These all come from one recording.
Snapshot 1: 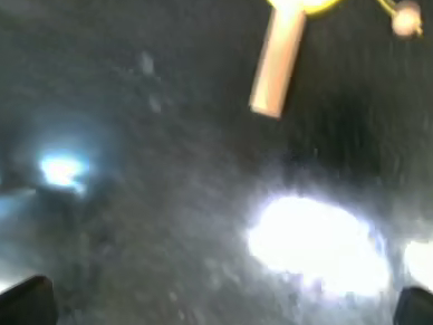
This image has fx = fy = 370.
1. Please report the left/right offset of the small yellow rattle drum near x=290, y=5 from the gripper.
Right: 26mm
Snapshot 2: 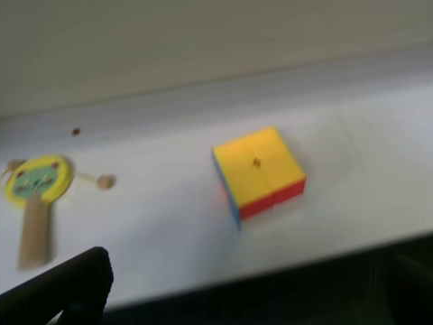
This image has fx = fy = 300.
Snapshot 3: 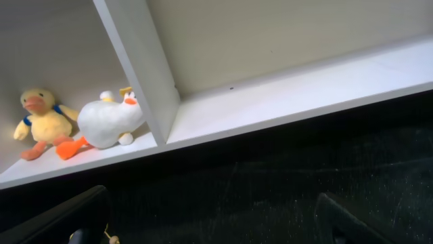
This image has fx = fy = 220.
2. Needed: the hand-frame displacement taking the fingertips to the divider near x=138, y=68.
Left: 106mm; up: 0mm; forward: 218mm
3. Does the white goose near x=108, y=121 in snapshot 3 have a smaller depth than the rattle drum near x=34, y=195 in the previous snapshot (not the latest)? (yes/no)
No
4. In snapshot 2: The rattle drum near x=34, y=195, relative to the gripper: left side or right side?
Left
